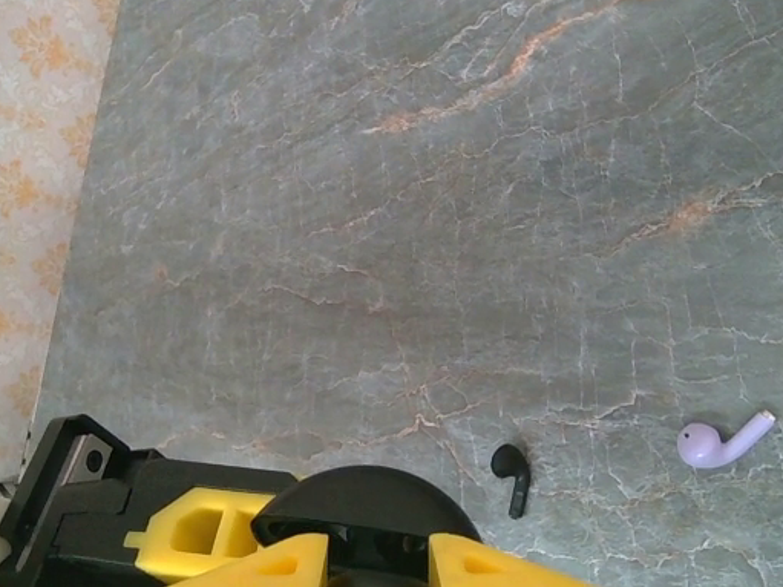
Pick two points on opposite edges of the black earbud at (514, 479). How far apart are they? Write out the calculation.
Physical span ~ 2.8 cm
Opposite edges: (502, 447), (525, 505)
Span in the image = sqrt((525 - 502)**2 + (505 - 447)**2) = 62 px
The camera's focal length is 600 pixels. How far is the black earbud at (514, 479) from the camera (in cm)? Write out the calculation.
Distance from the camera = focal length * physical span / span in the image = 600 * 2.8 / 62 = 27.1 cm
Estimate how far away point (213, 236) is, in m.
0.428
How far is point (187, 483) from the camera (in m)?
0.140
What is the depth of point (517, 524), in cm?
26.5
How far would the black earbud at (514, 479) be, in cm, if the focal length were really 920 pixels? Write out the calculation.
Distance from the camera = focal length * physical span / span in the image = 920 * 2.8 / 62 = 41.5 cm
